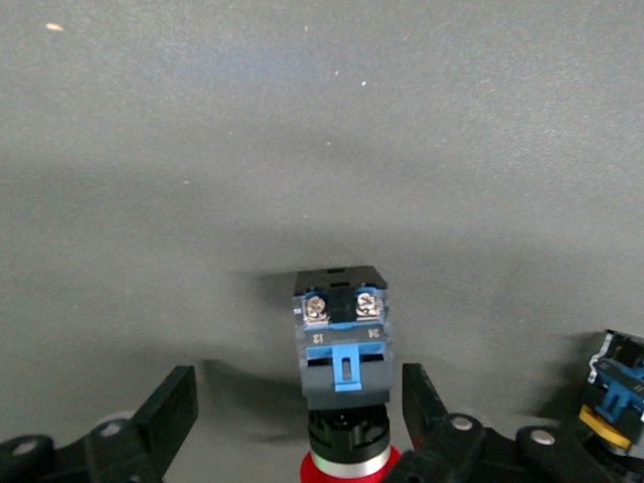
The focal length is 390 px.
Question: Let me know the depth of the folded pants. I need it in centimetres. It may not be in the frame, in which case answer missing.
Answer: missing

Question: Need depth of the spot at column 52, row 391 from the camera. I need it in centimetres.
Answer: That's 15.7cm.

